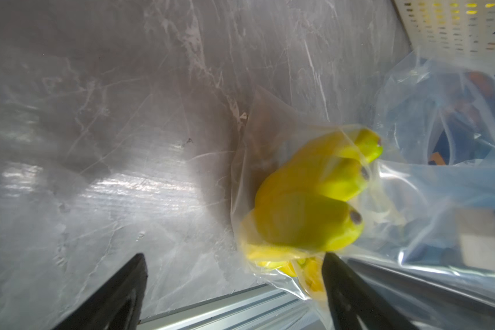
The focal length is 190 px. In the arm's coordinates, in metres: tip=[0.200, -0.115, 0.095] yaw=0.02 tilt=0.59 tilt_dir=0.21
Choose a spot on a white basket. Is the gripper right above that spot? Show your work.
White basket: at (459, 18)
Spot straight below the gripper: (180, 186)
Offset right in the picture ≈ 0.280 m
Offset up in the picture ≈ 0.130 m
Picture right, in the arm's axes = (cos(yaw), sin(yaw)) = (cos(0.02), sin(0.02)) = (1.000, 0.020)
Picture up, in the arm's axes = (-sin(yaw), cos(yaw)) = (-0.020, 1.000)
Move = offset right · picture right + offset up · picture up = 0.280 · (1.000, 0.020) + 0.130 · (-0.020, 1.000) = (0.277, 0.136) m
Target = tip + move = (0.200, -0.115) + (0.277, 0.136) = (0.477, 0.021) m
Distance to move = √(0.277² + 0.136²) = 0.309 m
Lined up (within 0.02 m)? 0.309 ≥ 0.02, so no
